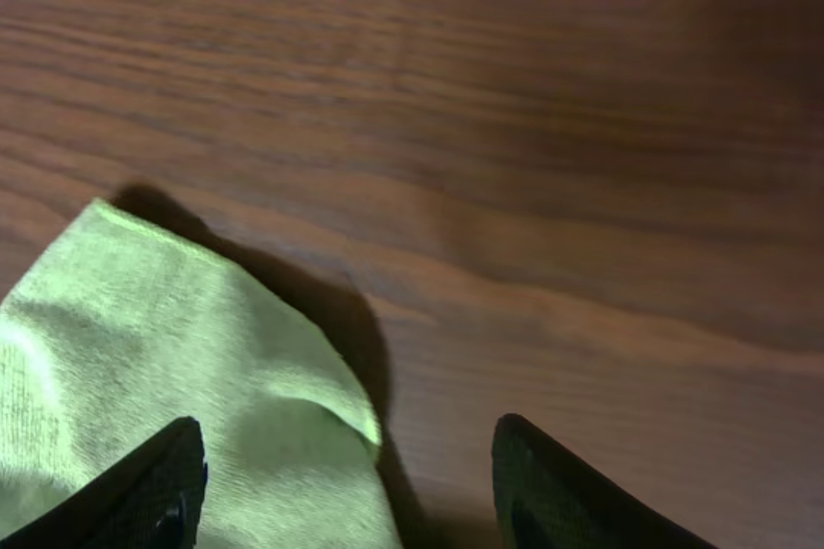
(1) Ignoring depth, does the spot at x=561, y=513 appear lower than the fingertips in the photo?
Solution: yes
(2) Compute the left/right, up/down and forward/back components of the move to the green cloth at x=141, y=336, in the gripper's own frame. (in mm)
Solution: left by 80, down by 33, forward by 94
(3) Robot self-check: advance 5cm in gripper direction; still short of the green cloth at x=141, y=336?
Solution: yes
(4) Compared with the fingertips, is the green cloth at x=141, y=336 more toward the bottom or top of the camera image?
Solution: top
